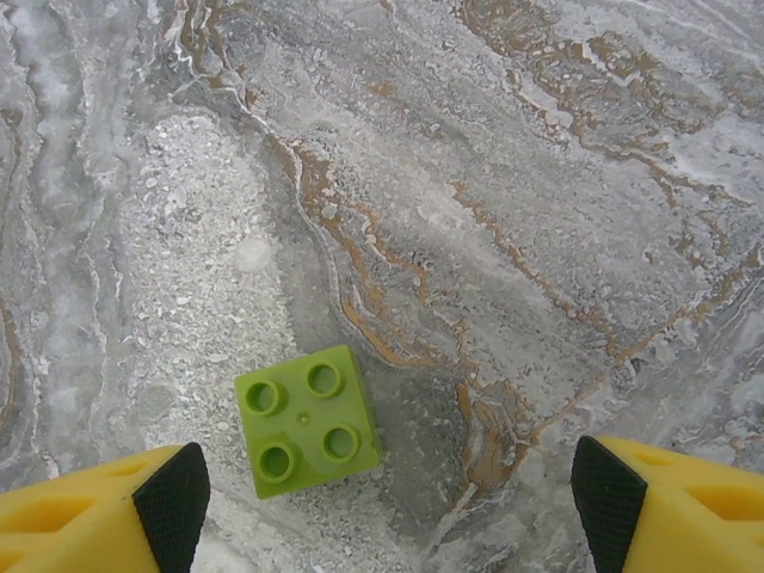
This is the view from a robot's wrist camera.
To get my fingers lined up with the loose lime brick located at <308, 421>, which way and how far do I move sideways?
2.0 cm to the left
fingertips to the loose lime brick located at <308, 421>, forward component along the gripper's pointing direction only?
~2.3 cm
